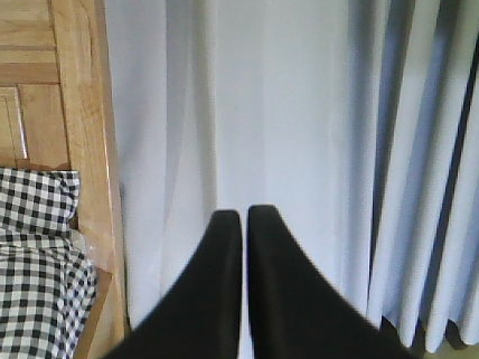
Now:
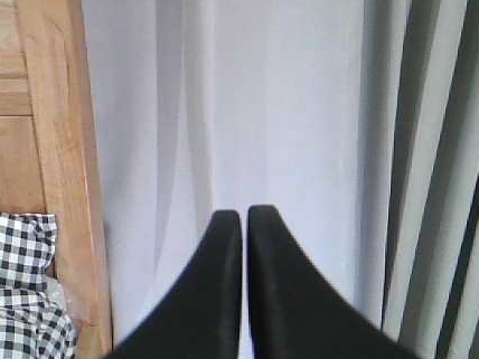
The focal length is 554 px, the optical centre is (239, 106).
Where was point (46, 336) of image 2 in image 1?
[71, 273]
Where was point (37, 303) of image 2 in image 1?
[63, 247]
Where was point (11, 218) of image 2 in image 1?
[40, 175]
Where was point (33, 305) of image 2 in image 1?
[59, 248]
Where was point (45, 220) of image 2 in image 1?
[69, 177]
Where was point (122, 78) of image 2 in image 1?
[135, 55]
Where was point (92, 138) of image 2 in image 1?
[110, 105]
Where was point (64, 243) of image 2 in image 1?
[86, 197]
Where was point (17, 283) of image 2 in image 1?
[45, 230]
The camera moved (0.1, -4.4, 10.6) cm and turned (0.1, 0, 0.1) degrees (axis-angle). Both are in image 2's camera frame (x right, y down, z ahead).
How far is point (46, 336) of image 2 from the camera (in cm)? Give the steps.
Match in image 1: (71, 273)
Lens distortion: small
Without the rotation = (71, 273) rotated by (-0.1, 0, -0.1) degrees = (71, 274)
Parallax in y = 274 − 336 = -62 px
Pixels from centre = 274 − 106 = 168 px
Depth = (focal length × move down − pixels from centre × move ahead) ÷ parallax = (554 × (-4.4) − 168 × 10.6) ÷ (-62) = (-2437.6 − 1780.8) ÷ (-62) = -4218.4 ÷ (-62) = 68.0 cm
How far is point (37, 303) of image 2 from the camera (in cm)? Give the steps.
Match in image 1: (63, 247)
Lens distortion: small
Without the rotation = (63, 247) rotated by (-0.1, 0, -0.1) degrees = (63, 248)
Parallax in y = 248 − 303 = -55 px
Pixels from centre = 248 − 106 = 142 px
Depth = (focal length × move down − pixels from centre × move ahead) ÷ parallax = (554 × (-4.4) − 142 × 10.6) ÷ (-55) = (-2437.6 − 1505.2) ÷ (-55) = -3942.8 ÷ (-55) = 71.7 cm
